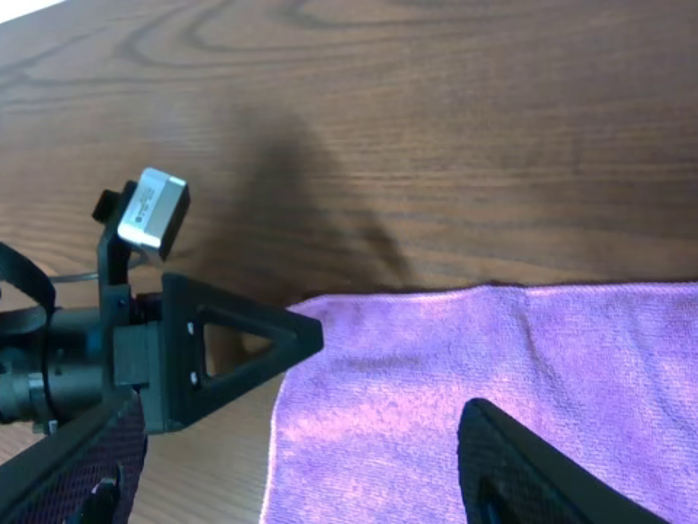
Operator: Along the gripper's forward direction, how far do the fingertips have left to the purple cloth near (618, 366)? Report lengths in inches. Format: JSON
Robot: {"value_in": 4.7}
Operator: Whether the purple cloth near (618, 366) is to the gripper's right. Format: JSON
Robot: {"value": true}
